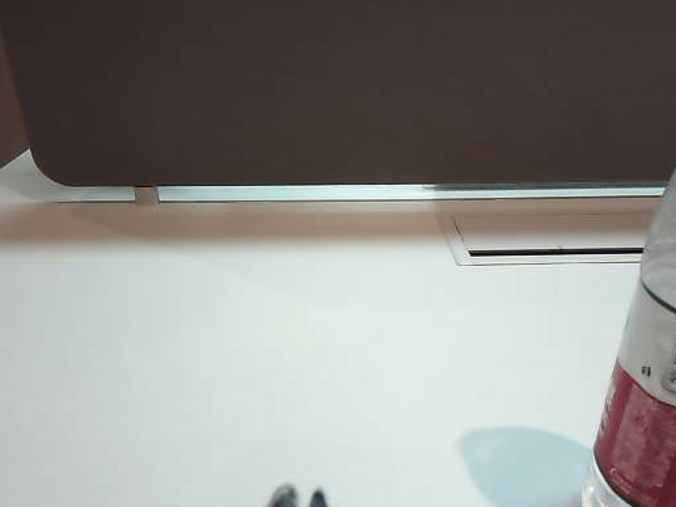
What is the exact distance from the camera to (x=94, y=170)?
61.7cm

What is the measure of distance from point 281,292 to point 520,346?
0.613 feet

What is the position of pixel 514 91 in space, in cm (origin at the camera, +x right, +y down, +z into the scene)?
(17.0, -15.7, 57.7)

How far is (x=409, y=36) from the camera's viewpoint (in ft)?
1.799

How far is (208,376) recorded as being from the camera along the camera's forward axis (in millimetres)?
376

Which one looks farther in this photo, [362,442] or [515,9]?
[515,9]

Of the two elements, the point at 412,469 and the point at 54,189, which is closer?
the point at 412,469

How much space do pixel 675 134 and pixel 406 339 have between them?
1.306 feet

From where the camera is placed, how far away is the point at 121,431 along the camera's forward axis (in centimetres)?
33.3

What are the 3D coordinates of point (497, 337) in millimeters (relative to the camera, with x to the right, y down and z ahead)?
(112, 59, 412)

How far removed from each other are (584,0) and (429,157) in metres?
0.196

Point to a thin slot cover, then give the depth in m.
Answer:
(557,239), 0.557 m

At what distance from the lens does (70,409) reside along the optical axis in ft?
1.149

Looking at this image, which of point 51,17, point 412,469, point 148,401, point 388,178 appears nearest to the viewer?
point 412,469

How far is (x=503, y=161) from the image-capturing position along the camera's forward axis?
61.7 cm

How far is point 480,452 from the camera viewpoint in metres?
0.314

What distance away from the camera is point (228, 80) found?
0.568 meters

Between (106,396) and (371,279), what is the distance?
8.66 inches
